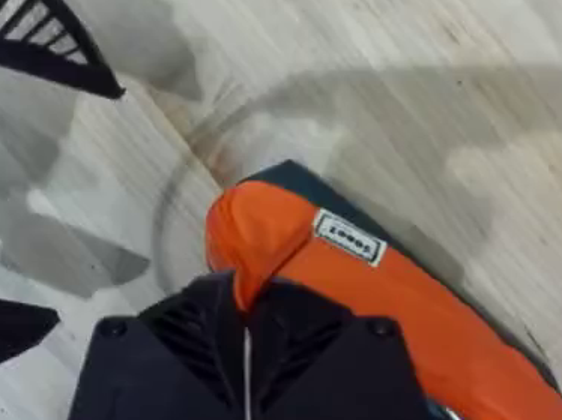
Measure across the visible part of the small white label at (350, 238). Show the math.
Real size ≈ 3.6 cm
Opposite edges: (316, 220), (382, 255)
Size in pixels = √((382 − 316)² + (255 − 220)²) = 75 px
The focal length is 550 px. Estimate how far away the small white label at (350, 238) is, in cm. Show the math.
Distance = focal length × real size / size in pixels = 550 × 3.6 / 75 = 26.4 cm
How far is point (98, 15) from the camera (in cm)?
30.7
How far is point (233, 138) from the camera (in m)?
0.31
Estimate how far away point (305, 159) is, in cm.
30.7
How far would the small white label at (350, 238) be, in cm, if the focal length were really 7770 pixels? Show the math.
Distance = focal length × real size / size in pixels = 7770 × 3.6 / 75 = 373.0 cm
